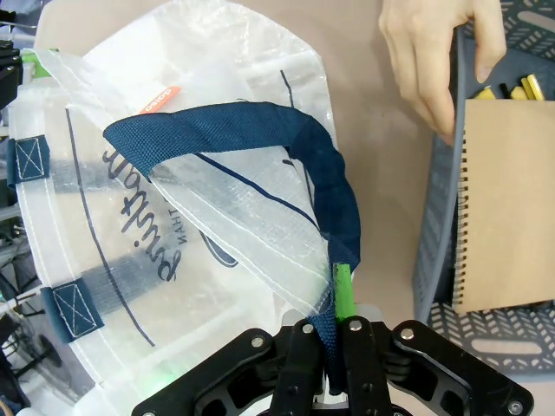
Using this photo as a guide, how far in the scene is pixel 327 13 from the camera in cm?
28.0

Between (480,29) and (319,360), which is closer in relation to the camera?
(319,360)

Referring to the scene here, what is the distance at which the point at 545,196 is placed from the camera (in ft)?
0.744

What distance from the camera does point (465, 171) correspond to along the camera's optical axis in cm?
25.3

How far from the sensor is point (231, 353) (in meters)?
0.094

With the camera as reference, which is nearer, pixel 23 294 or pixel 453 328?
pixel 453 328

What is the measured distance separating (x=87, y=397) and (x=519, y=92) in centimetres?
87.6

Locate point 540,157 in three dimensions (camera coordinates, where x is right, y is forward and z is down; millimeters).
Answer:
(252, 223, -55)

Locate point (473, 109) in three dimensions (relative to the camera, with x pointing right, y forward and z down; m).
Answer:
(0.179, 0.238, -0.096)

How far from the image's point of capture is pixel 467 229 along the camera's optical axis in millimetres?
259

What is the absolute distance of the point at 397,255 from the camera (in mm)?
321

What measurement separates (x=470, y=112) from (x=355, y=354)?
10.05 inches

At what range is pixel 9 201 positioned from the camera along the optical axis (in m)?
1.402

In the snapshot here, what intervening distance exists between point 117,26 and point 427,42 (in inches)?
15.89

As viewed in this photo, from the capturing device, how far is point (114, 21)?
1.138 ft

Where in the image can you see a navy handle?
(303, 147)

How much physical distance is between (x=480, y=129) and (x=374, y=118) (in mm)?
107

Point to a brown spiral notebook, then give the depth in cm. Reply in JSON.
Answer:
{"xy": [512, 199], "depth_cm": 24.0}

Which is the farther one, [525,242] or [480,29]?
[525,242]
